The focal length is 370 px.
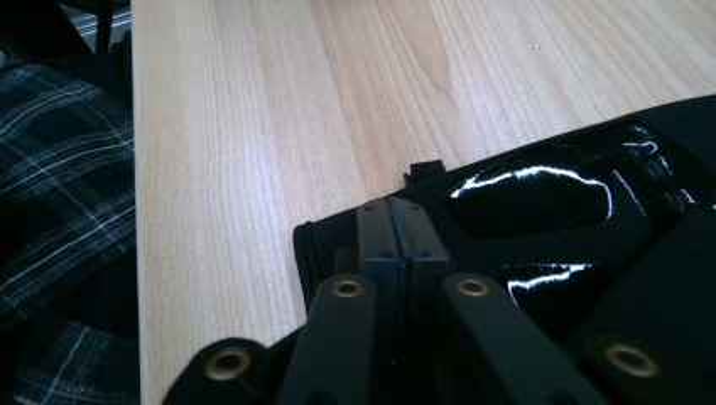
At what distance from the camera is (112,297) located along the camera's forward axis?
18.0cm

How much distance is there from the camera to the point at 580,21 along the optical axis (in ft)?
0.46

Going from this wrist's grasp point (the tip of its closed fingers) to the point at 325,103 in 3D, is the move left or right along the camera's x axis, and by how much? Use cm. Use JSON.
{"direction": "left", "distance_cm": 2.1}

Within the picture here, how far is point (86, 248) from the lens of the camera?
0.18 meters

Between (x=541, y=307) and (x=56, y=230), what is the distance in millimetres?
215

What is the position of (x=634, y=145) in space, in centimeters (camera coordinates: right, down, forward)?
(7.3, -1.5, 9.6)

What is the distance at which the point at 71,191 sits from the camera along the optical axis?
0.19 m

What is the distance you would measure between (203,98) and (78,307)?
0.402ft

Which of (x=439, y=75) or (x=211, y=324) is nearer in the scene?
(x=211, y=324)

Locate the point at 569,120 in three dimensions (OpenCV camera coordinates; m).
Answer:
(0.072, -0.028, 0.124)

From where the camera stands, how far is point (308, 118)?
0.450 ft

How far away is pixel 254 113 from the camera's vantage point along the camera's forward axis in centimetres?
14.1

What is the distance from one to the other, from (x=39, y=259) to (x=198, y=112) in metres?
0.11

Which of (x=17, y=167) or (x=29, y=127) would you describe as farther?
(x=29, y=127)

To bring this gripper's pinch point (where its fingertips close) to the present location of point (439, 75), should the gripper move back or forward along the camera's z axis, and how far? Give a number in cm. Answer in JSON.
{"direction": "forward", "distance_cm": 2.5}

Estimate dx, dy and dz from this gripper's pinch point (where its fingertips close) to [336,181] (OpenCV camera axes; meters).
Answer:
(-0.016, -0.014, 0.014)

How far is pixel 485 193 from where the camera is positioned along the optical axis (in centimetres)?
9.7

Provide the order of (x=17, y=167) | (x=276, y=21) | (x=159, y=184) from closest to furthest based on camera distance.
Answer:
(x=159, y=184), (x=276, y=21), (x=17, y=167)

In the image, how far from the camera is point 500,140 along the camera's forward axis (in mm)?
124

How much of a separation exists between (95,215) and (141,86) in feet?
0.26

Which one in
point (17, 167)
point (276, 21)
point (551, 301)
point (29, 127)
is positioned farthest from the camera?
point (29, 127)

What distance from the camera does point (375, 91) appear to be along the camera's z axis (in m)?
0.14

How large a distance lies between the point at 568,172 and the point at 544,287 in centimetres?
3.1

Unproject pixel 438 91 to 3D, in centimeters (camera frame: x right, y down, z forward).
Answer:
(3.0, -4.0, 13.4)

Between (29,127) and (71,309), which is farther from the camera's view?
(29,127)

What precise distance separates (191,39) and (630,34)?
0.579 ft

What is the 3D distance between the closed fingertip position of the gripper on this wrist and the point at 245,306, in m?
0.05
